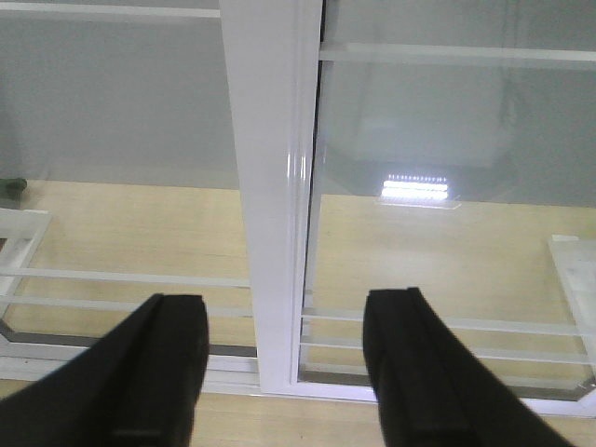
Please identify which of the spot at pixel (546, 117) and the spot at pixel (365, 312) is nearest the camera.
A) the spot at pixel (546, 117)
B) the spot at pixel (365, 312)
-> B)
please estimate depth for the spot at pixel (260, 370)
A) 52 cm
B) 91 cm
-> B)
The spot at pixel (294, 422) — depth?
A) 97 cm
B) 51 cm
-> A)
From this vantage point, how far off is the spot at pixel (140, 344)?
A) 6 cm
B) 9 cm
-> B)
Between the spot at pixel (40, 92) and the spot at pixel (82, 382), which is at greater depth?
A) the spot at pixel (40, 92)
B) the spot at pixel (82, 382)
-> A)
